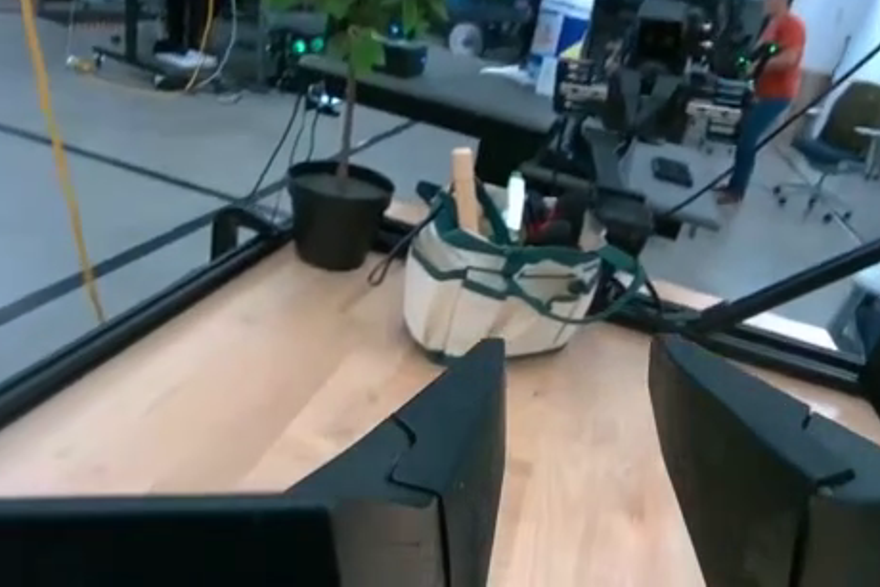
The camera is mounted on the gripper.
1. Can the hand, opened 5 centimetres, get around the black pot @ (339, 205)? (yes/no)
No.
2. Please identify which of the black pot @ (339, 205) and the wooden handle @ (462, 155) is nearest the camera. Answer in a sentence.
From the camera's viewpoint, the closer of the black pot @ (339, 205) and the wooden handle @ (462, 155) is the wooden handle.
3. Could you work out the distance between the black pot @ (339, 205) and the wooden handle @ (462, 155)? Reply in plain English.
Straight-line distance, the black pot @ (339, 205) to the wooden handle @ (462, 155): 0.213 metres.
